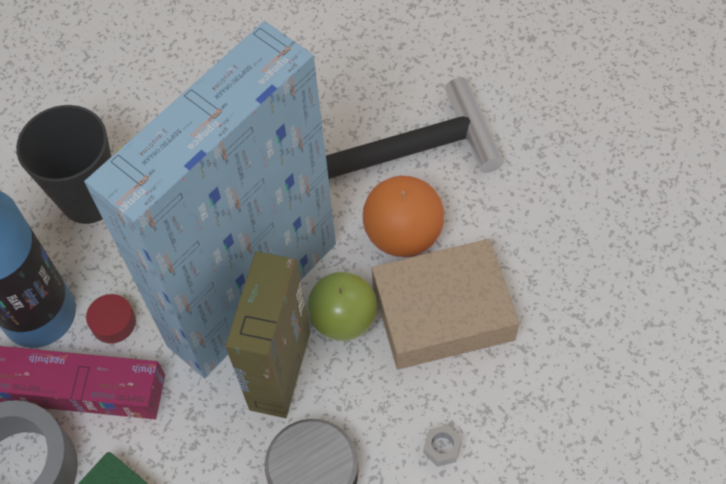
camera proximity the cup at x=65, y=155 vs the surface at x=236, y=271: the surface at x=236, y=271
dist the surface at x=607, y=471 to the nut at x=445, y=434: 0.154 meters
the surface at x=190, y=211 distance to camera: 0.852 meters
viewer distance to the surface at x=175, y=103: 0.840 meters
